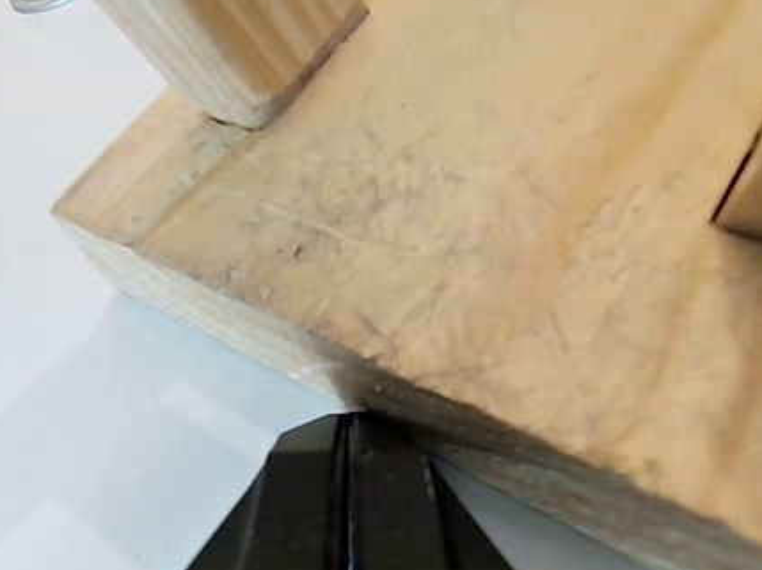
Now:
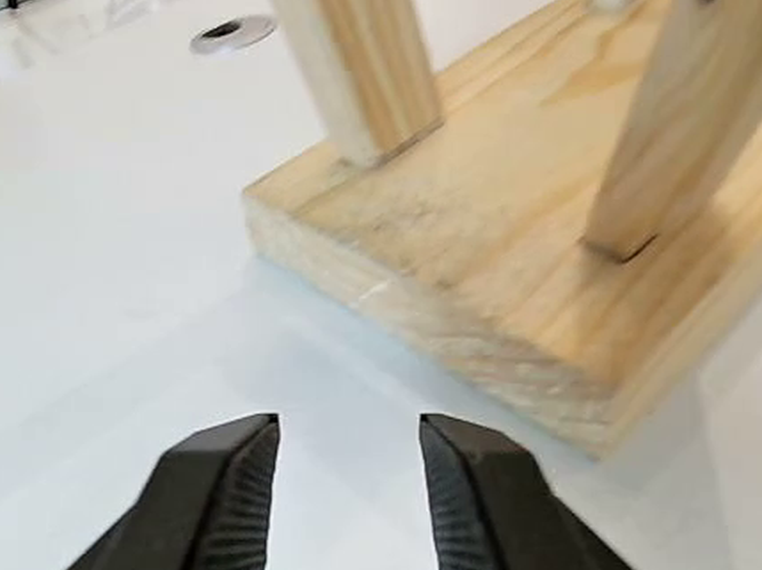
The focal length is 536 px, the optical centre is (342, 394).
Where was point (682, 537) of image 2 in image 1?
out of view
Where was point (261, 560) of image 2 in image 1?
on the gripper
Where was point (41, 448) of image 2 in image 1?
out of view
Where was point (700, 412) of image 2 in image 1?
out of view
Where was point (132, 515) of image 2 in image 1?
on the gripper
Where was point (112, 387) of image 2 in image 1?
out of view
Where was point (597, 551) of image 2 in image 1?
on the gripper
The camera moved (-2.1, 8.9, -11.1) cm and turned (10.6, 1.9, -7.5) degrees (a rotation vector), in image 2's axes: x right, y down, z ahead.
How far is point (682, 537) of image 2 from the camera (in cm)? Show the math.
Match in image 1: out of view, so can't triangulate
Depth: about 11.1 cm
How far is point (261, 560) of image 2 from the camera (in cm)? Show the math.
Match in image 1: it moves with the camera, so can't triangulate
Depth: about 8.3 cm
